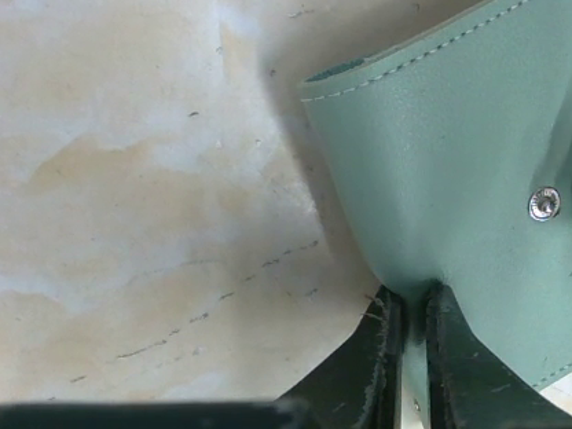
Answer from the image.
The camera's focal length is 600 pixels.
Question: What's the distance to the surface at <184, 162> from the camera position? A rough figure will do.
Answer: approximately 0.13 m

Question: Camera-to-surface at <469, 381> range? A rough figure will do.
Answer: approximately 0.08 m

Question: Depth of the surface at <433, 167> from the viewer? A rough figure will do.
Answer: approximately 0.12 m

